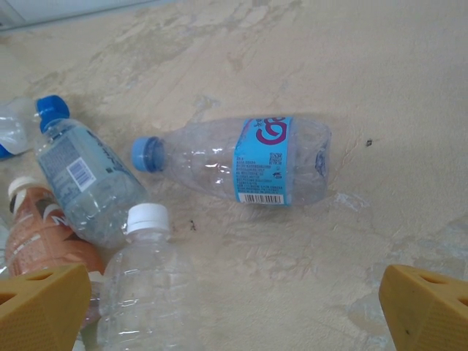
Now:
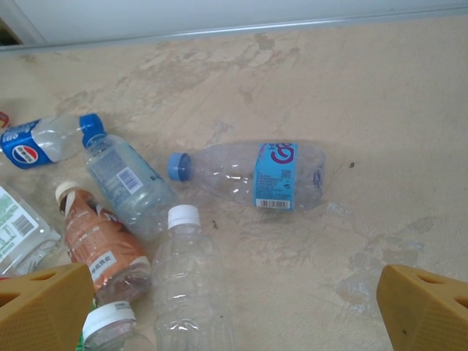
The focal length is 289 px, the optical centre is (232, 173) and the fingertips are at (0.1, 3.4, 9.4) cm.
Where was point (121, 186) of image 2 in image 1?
[70, 181]
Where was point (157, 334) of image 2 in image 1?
out of view
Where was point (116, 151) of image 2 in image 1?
[70, 139]
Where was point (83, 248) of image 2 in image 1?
[16, 264]
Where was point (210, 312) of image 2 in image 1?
out of view
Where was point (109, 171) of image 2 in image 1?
[59, 163]
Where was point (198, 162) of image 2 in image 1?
[173, 148]
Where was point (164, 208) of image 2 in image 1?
[127, 207]
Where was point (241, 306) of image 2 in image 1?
[222, 334]
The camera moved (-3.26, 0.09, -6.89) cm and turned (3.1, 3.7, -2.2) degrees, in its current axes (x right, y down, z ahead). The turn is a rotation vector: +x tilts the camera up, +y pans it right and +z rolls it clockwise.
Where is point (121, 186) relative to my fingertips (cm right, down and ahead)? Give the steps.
In image 1: (70, 181)
Lens distortion: small
With the camera's turn undone = (70, 181) rotated by (-3.1, -3.7, 2.2) degrees = (44, 190)
Disparity in x = 44 - 121 = -77 px
Pixels from centre = 44 - 232 = -188 px
Depth = (focal length * move right - pixels from centre * move ahead) / disparity = (289 * (-3.26) - (-188) * (-6.89)) / (-77) = (-942.14 - 1295.32) / (-77) = -2237.46 / (-77) = 29.1 cm
Right of the camera = (x - centre x) * depth / focal length = (121 - 232) * 29.1 / 289 = -11.2 cm
Down from the camera = (y - centre y) * depth / focal length = (186 - 173) * 29.1 / 289 = 1.3 cm
Offset = (right, down, depth) - fingertips = (-11.2, 1.3, 29.1) - (0.1, 3.4, 9.4) = (-11.3, -2.1, 19.7) cm
Between the fingers? no
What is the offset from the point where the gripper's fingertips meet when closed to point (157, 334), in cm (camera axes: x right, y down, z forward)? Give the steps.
In image 1: out of view, so can't triangulate
Estimated depth ≈ 21.6 cm
Right of the camera = (x - centre x) * depth / focal length = (157 - 232) * 21.6 / 289 = -5.6 cm
Down from the camera = (y - centre y) * depth / focal length = (334 - 173) * 21.6 / 289 = 12.0 cm
Offset = (right, down, depth) - fingertips = (-5.6, 12.0, 21.6) - (0.1, 3.4, 9.4) = (-5.7, 8.6, 12.2) cm
Between the fingers? no
